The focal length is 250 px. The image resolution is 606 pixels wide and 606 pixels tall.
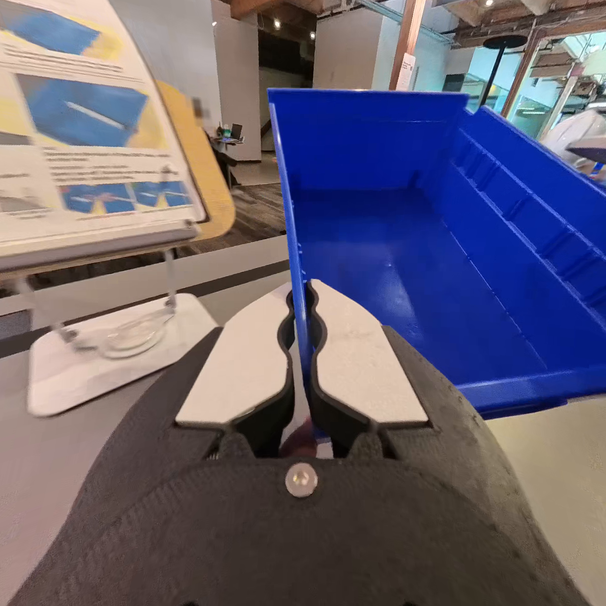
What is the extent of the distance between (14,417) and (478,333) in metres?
0.48

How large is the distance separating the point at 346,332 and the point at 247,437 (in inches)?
1.79

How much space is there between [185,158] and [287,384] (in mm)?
380

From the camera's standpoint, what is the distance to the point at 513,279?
225 mm

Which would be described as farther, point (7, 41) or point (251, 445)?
point (7, 41)

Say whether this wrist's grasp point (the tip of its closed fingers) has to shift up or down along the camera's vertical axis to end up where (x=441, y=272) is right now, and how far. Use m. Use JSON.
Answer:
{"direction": "up", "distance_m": 0.021}

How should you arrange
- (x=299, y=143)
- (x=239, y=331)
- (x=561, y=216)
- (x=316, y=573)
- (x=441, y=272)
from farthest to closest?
(x=299, y=143) → (x=441, y=272) → (x=561, y=216) → (x=239, y=331) → (x=316, y=573)

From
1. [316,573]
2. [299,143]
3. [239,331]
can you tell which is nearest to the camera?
[316,573]

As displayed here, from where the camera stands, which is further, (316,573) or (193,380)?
(193,380)

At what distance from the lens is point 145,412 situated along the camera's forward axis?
0.213ft

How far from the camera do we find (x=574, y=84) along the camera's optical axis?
4800 mm

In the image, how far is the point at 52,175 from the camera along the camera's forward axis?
26.4 centimetres

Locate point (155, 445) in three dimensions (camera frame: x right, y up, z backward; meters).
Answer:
(-0.034, -0.033, -0.058)

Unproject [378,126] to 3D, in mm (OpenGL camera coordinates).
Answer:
(82, 191, -276)

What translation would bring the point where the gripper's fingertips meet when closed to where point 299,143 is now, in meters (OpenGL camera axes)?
(-0.004, 0.164, -0.136)

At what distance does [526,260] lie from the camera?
0.21 m

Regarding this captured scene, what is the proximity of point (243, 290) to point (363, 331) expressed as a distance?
44.9cm

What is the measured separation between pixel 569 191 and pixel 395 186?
178 millimetres

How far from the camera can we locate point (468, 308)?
23.3 centimetres

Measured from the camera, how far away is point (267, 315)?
99mm

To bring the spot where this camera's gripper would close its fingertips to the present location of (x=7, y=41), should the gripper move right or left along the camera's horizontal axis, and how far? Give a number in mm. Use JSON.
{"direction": "left", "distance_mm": 320}

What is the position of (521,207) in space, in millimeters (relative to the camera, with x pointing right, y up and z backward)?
(188, 82, -219)

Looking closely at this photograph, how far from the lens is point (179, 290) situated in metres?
0.50

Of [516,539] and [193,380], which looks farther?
[193,380]

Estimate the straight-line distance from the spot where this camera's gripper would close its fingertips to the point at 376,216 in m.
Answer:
0.20

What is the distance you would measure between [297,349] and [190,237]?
213 millimetres

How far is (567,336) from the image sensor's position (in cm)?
18.8
